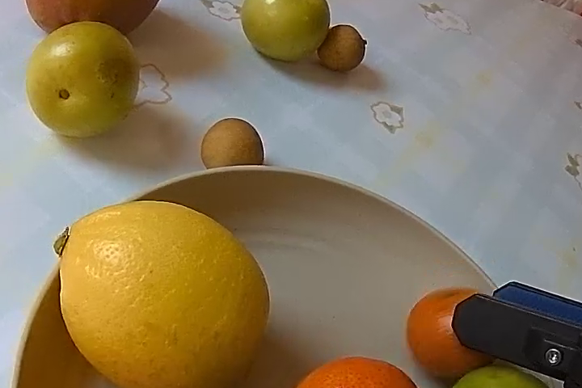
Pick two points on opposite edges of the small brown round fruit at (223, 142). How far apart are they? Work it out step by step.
Real size: about 2.5 cm
Edge pixels: (200, 144), (260, 140)
Size in the image = sqrt((260 - 200)^2 + (144 - 140)^2) = 60 px
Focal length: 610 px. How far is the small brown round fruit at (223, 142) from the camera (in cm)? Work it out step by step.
Distance = focal length * real size / size in the image = 610 * 2.5 / 60 = 25.4 cm
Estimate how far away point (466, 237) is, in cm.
30.6
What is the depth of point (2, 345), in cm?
17.2
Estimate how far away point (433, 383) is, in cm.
23.0
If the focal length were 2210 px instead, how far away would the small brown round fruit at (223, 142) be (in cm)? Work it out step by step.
Distance = focal length * real size / size in the image = 2210 * 2.5 / 60 = 92.1 cm
